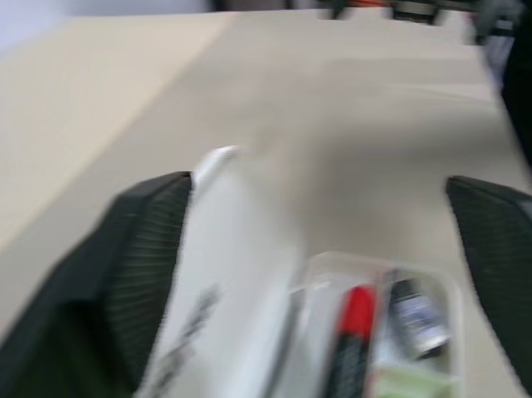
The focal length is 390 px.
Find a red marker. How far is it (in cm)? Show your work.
Position in the image: (348, 367)
Edge pixels: (337, 340), (368, 346)
Size in pixels = √((368 − 337)² + (346 − 340)²) = 32 px
True size ≈ 1.6 cm
Distance = focal length × true size ÷ size in pixels = 390 × 1.6 ÷ 32 = 19.5 cm
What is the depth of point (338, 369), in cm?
18.4
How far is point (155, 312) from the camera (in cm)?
7.4
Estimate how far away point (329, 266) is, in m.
0.25
